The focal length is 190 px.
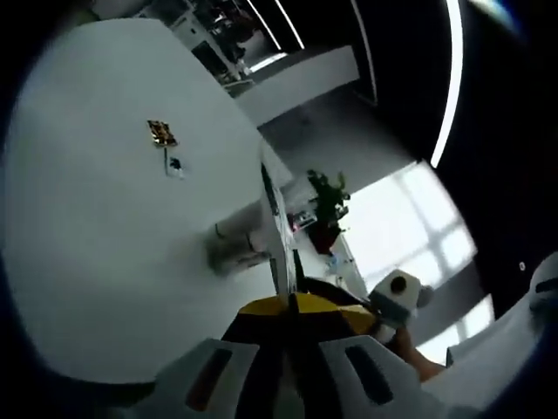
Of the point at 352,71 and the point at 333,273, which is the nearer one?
the point at 333,273

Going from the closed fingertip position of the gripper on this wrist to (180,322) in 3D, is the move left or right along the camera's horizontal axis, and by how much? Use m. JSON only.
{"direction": "left", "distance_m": 0.117}

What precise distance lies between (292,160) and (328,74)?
1.659m

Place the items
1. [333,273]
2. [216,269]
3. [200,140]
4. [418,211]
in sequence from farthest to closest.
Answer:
[418,211] > [333,273] > [200,140] > [216,269]

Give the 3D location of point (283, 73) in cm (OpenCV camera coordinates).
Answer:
(1.3, -205.0, 224.9)

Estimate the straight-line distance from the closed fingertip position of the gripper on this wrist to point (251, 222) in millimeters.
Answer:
143

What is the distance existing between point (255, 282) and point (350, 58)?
11.131 feet

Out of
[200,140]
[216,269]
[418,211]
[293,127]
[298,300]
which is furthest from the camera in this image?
[293,127]

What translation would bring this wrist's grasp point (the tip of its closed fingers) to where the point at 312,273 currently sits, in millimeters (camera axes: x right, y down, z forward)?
(135, 237, 662)

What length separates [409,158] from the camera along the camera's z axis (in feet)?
7.774

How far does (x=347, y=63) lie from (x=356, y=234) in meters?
2.767

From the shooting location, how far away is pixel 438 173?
2.064m

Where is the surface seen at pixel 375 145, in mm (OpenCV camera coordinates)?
(1535, -1063, 2666)

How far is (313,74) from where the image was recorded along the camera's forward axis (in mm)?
2349

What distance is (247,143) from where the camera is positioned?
2.614 ft

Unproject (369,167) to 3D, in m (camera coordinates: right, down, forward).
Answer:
(1.343, -0.657, 2.603)

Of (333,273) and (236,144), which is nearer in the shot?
(236,144)

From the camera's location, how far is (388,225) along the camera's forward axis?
221.7cm

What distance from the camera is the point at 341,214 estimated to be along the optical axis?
3.780 ft

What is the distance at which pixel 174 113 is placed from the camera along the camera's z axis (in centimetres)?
33.6

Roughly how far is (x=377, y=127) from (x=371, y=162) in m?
0.787

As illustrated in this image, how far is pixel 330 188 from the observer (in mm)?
1081

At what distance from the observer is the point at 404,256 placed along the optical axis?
1.969 m

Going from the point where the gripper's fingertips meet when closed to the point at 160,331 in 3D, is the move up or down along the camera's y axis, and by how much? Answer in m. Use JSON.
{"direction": "down", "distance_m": 0.078}

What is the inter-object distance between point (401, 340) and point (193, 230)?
0.351 meters

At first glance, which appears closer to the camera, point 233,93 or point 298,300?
point 298,300

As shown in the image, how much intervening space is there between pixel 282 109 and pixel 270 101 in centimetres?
27.2
